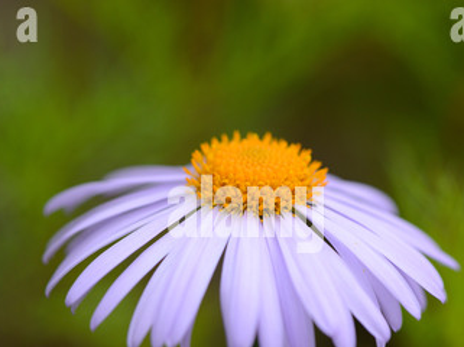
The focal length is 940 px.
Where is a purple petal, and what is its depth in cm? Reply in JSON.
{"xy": [242, 291], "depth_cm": 9.1}
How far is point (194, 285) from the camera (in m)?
0.092
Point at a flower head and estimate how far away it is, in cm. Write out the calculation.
Position in the image: (256, 246)
Edge pixels: (45, 211), (456, 266)
Span in the image = √((456 − 45)² + (266 − 211)²) = 415 px
True span ≈ 4.4 cm
Depth = focal length × true span / span in the image = 940 × 4.4 / 415 = 10.0 cm
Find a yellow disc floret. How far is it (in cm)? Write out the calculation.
Position in the image: (255, 174)
Edge pixels: (185, 171), (324, 177)
Span in the image = √((324 − 185)² + (177 − 171)²) = 139 px
True span ≈ 1.6 cm
Depth = focal length × true span / span in the image = 940 × 1.6 / 139 = 10.8 cm
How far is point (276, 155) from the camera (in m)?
0.109
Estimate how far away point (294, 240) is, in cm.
9.8
